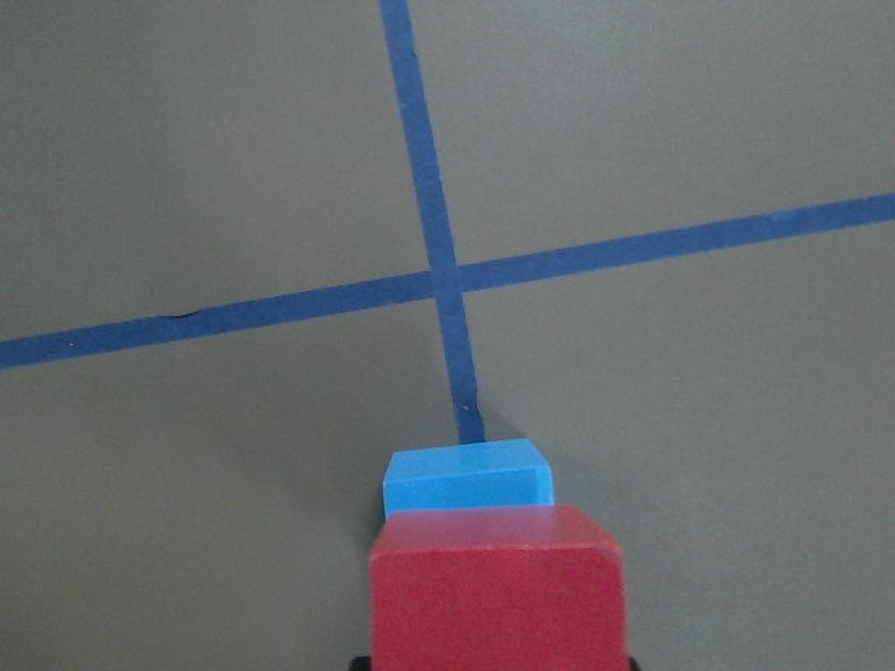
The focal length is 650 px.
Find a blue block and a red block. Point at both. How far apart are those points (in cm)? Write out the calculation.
Blue block: at (467, 478), depth ≈ 18.9 cm
Red block: at (492, 587), depth ≈ 12.7 cm
Difference across the image ≈ 0.8 cm
Depth difference = 18.9 − 12.7 = 6.2 cm
Distance = √(difference across the image² + depth difference²) = √(0.8² + 6.2²) = 6.3 cm
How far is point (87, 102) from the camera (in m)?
0.23
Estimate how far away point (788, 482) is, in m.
0.24
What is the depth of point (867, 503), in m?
0.24
